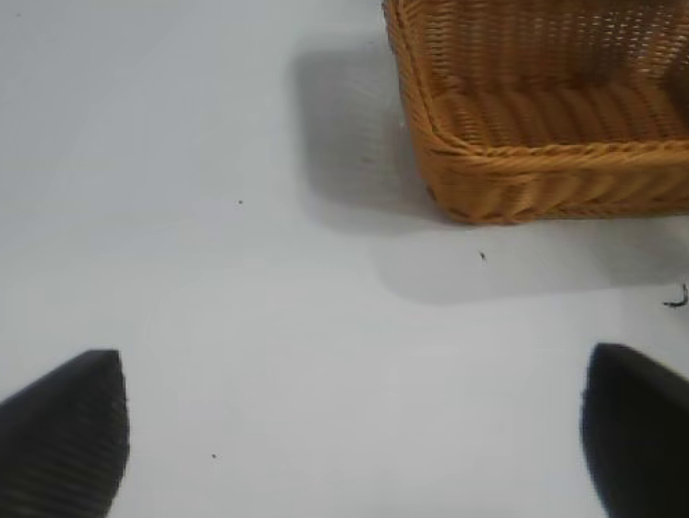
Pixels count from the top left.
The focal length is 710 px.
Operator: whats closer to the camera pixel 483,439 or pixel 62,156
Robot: pixel 483,439
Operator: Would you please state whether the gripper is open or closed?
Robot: The gripper is open.
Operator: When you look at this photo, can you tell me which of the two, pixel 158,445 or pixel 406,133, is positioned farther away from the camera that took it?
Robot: pixel 406,133
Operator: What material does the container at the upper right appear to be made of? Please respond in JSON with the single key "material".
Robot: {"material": "wicker"}
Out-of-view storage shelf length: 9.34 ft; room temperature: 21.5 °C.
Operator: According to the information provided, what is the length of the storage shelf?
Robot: The length of the storage shelf is 9.34 ft.
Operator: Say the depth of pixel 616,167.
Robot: 41 centimeters
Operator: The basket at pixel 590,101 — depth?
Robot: 55 centimeters
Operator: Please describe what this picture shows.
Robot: The picture shows part of a brown woven basket resting on a white surface marked with a few small dark specks, with two dark, blurred gripper fingers at the lower corners.
